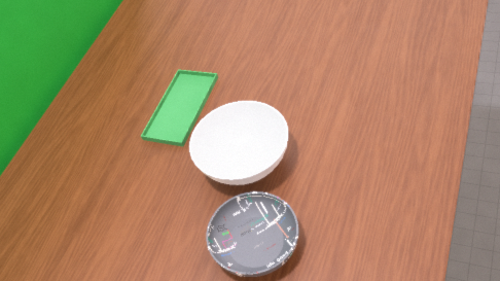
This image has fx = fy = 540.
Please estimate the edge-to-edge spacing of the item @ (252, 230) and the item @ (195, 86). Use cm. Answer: 18.8
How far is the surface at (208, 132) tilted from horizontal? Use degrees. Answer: 65
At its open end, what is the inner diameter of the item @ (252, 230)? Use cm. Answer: 13.7
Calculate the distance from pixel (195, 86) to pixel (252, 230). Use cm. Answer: 37.1
